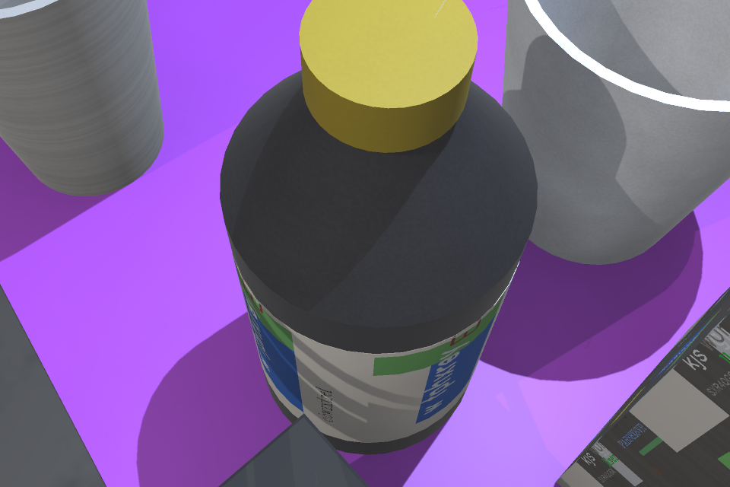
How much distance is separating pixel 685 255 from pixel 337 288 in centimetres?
17.5

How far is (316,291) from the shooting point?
6.65 inches

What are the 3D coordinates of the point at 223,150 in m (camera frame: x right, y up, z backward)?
(-0.051, 0.034, -0.314)

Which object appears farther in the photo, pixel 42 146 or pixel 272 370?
pixel 42 146

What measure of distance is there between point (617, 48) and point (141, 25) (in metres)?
0.157

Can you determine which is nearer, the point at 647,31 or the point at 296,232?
the point at 296,232

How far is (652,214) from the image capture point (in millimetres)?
254

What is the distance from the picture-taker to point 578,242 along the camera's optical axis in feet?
0.919

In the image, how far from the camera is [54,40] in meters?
0.223

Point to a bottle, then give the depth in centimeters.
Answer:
(376,220), 15.9 centimeters

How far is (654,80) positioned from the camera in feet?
0.975

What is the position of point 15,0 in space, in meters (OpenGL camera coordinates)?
(-0.115, 0.080, -0.283)

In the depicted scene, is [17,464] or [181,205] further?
[181,205]

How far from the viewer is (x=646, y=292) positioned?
0.958 feet

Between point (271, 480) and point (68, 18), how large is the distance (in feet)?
0.414

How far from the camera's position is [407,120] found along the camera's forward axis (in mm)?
141

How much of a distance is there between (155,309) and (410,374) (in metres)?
0.118

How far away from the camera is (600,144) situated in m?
0.222
